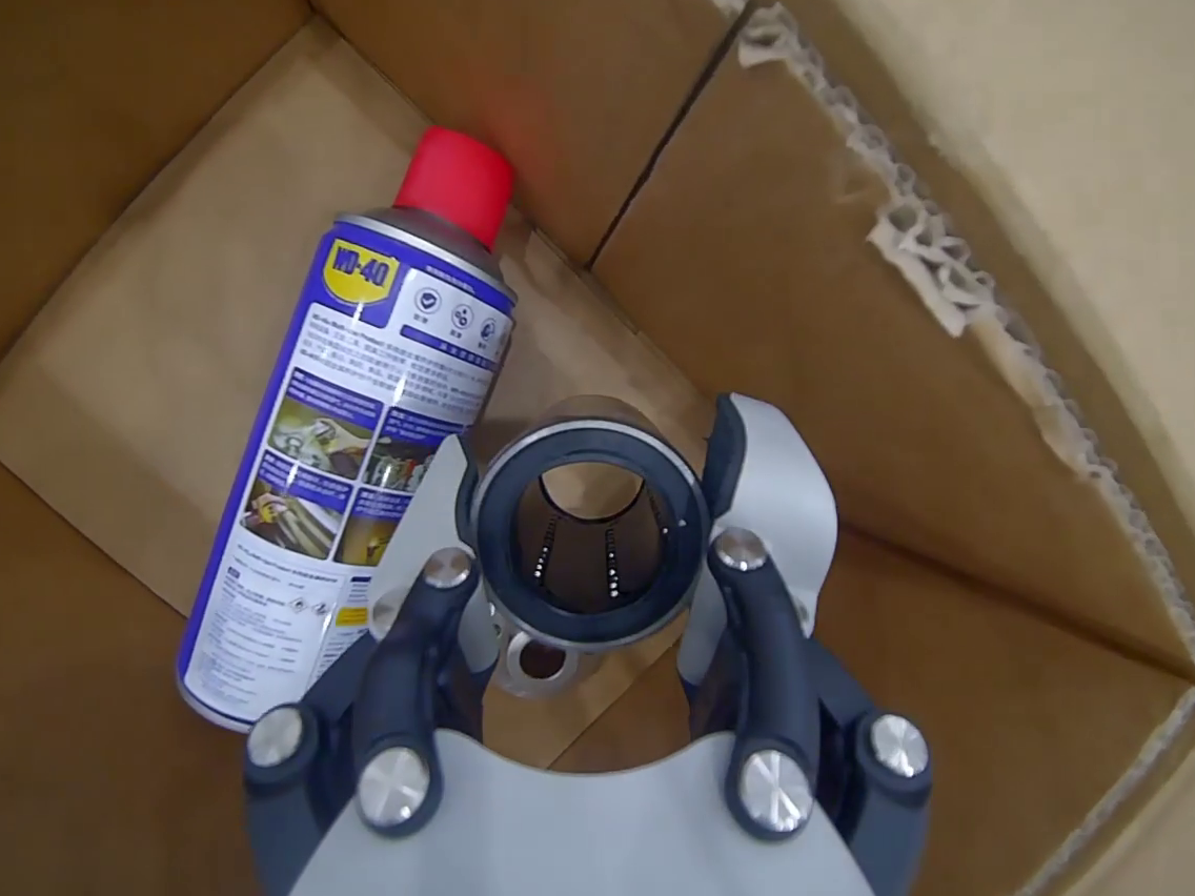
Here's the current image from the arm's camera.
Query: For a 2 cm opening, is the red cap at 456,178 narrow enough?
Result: No
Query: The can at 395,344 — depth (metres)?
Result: 0.145 m
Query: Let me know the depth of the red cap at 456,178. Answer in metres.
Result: 0.158 m
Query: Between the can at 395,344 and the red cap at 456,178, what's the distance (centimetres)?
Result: 5.9 cm
